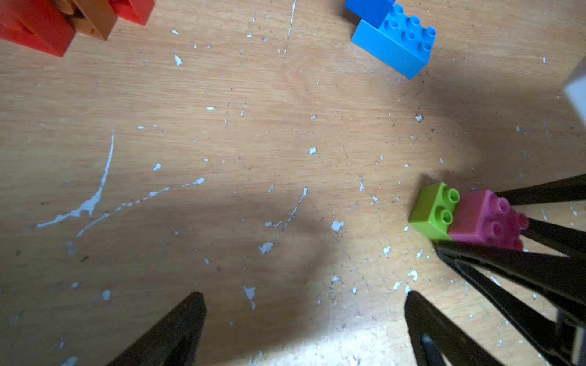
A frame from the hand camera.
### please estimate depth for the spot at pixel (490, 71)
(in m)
0.209 m

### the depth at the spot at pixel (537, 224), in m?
0.132 m

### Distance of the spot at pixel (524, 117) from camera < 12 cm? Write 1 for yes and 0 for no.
0

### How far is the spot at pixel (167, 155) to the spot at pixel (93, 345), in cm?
9.7 cm

